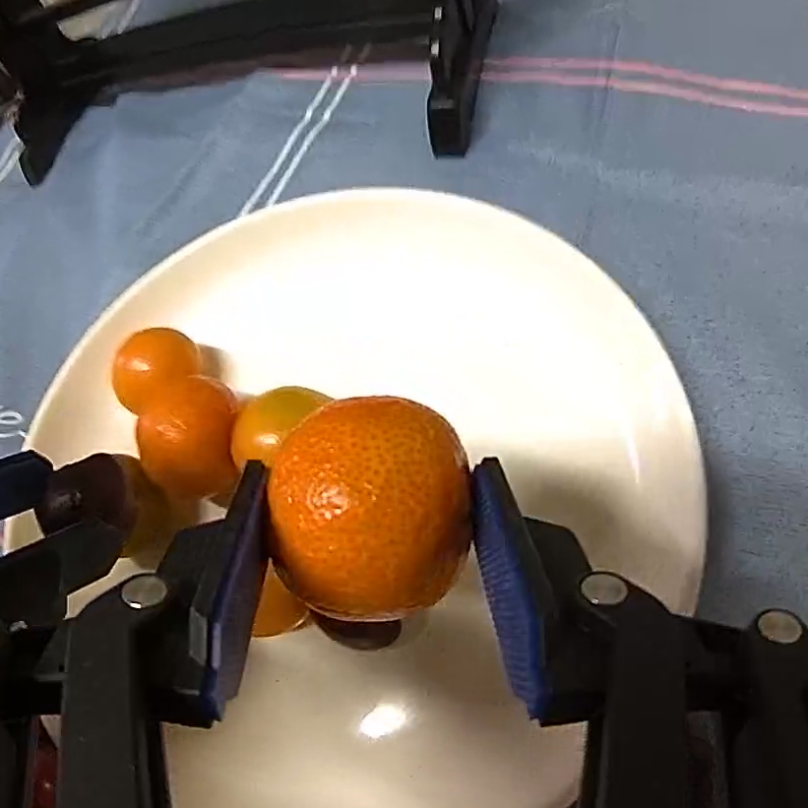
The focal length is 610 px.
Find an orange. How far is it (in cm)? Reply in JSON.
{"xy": [370, 486], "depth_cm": 10.2}
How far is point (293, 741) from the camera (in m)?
0.164
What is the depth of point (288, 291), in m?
0.257
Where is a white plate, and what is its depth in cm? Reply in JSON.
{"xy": [347, 771], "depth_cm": 15.3}
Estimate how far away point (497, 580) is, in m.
0.093
